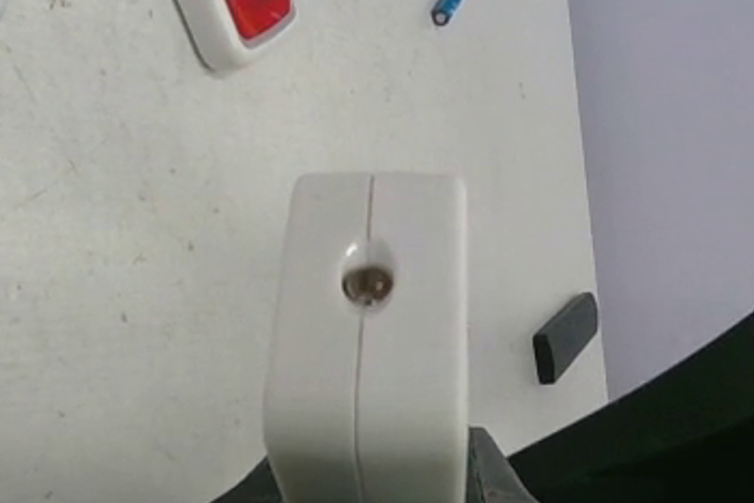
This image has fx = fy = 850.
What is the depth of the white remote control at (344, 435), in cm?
8.0
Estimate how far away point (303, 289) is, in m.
0.083
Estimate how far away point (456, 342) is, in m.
0.081
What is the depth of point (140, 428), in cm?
25.1
